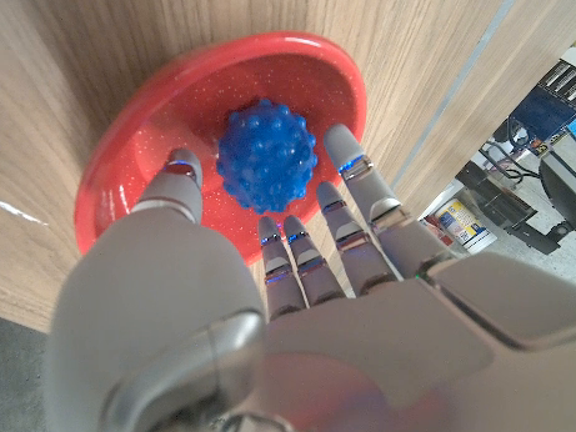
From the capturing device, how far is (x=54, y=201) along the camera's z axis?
5.65 inches

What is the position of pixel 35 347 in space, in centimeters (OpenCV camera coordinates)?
(-84.5, 40.5, 82.6)

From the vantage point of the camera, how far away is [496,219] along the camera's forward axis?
808mm

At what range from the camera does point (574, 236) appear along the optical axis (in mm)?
1362

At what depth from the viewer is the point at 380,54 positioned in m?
0.220

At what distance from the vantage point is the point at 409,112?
313 mm

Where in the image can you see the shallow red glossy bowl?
[129, 152]

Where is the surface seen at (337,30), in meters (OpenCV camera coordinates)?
(0.029, -0.105, 0.179)

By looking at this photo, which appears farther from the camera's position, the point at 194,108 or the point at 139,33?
the point at 194,108

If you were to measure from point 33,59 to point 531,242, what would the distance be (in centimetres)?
120.8

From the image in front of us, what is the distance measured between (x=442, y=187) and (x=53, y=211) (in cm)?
72.7

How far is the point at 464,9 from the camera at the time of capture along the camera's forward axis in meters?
0.239

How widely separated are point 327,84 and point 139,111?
0.321ft

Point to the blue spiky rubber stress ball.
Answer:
[268,159]

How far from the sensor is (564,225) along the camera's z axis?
3.141 ft

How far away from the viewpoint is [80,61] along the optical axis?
0.109 m

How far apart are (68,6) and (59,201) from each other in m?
0.093

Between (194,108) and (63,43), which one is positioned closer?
(63,43)

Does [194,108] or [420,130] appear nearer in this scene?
[194,108]
